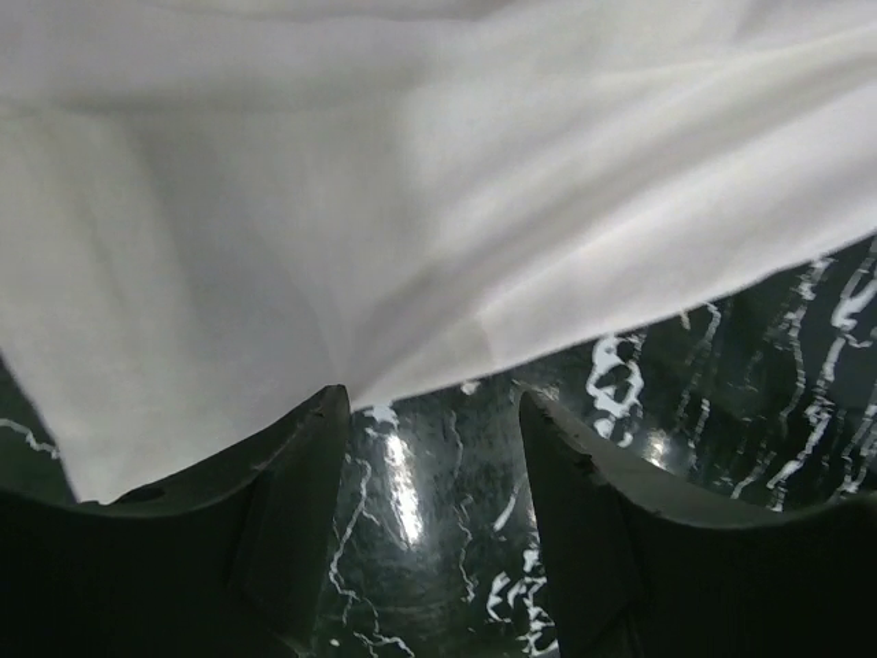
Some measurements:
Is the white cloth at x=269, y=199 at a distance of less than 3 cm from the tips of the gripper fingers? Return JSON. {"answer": false}
